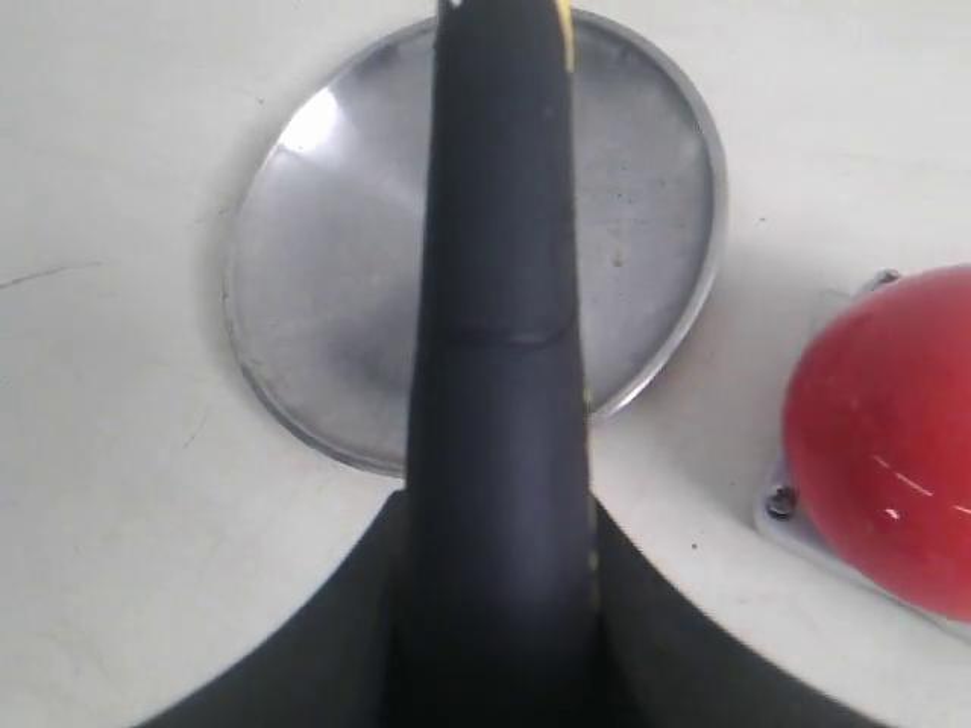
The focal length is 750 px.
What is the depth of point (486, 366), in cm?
8.3
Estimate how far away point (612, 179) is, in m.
0.291
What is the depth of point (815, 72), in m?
0.284
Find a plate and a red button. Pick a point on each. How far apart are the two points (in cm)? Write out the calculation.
Plate: pixel (325, 251), depth ≈ 31.3 cm
Red button: pixel (877, 405), depth ≈ 17.8 cm
Offset across the image ≈ 16.7 cm
Depth offset = 31.3 - 17.8 = 13.5 cm
Distance = √(offset across the image² + depth offset²) = √(16.7² + 13.5²) = 21.5 cm
